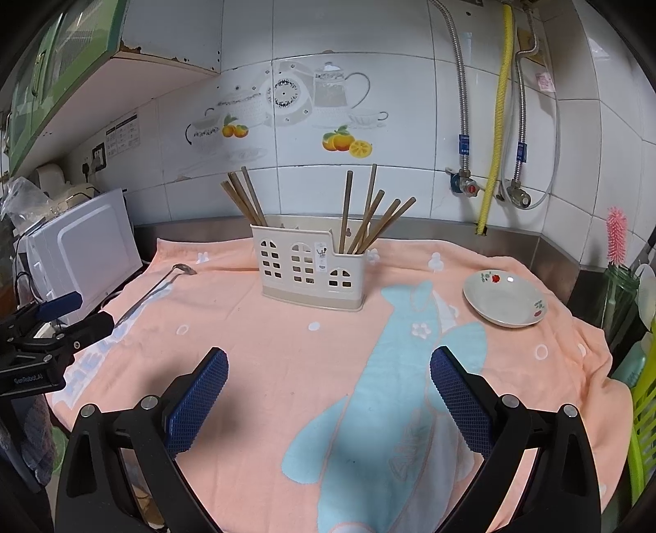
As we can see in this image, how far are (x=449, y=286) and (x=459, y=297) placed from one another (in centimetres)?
3.7

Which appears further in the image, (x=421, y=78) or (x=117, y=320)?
(x=117, y=320)

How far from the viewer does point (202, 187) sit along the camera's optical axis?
53.7 centimetres

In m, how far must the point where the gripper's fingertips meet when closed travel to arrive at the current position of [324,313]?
0.303

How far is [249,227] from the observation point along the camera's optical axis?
549 millimetres

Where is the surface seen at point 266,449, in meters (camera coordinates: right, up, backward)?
(-0.067, -0.186, -0.224)

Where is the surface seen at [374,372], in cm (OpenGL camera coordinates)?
(6.3, -12.6, -31.9)

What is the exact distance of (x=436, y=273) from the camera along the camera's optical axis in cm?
52.0

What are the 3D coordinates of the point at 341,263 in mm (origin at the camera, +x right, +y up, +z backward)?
(22, 23, -392)

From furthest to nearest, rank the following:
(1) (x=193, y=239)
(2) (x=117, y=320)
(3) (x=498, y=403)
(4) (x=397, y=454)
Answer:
(1) (x=193, y=239) → (2) (x=117, y=320) → (4) (x=397, y=454) → (3) (x=498, y=403)

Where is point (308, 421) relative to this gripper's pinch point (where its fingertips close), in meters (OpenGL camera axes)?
(-0.023, -0.128, -0.129)

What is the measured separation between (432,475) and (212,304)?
0.454m

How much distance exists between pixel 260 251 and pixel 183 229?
12.22 inches

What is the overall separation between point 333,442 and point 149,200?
73.6cm

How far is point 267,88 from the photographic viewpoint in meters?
0.405

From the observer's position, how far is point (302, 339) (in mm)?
378

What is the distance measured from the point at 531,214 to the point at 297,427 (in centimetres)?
65.7

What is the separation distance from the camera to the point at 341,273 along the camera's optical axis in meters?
0.402

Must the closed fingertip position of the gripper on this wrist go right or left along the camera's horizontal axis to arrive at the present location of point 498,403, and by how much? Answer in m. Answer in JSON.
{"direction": "right", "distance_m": 0.057}

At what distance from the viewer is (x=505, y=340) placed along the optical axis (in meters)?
0.335

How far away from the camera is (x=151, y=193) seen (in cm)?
55.5

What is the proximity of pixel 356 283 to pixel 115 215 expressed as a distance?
0.621 meters

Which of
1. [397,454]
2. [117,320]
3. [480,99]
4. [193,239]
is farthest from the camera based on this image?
[193,239]

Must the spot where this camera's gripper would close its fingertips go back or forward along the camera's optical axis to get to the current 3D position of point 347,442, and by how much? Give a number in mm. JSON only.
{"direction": "forward", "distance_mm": 104}

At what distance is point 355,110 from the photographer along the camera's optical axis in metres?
0.416

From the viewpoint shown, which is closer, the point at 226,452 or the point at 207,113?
the point at 226,452
